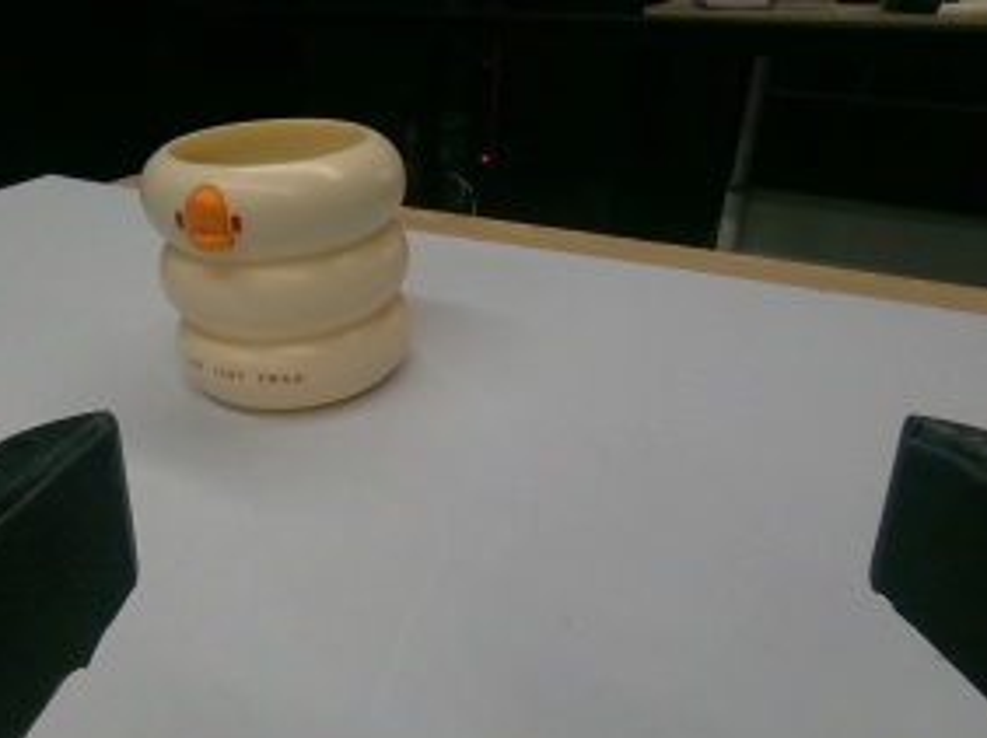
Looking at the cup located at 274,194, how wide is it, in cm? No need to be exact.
roughly 10 centimeters
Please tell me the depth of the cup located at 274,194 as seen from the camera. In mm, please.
That's 261 millimeters.
